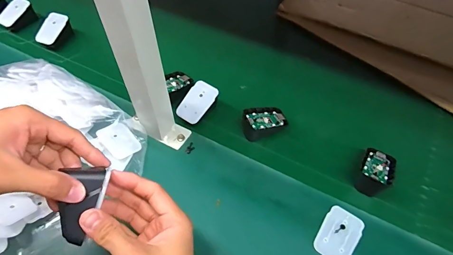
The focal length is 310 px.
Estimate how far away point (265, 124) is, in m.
0.469
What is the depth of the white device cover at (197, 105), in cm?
49.3
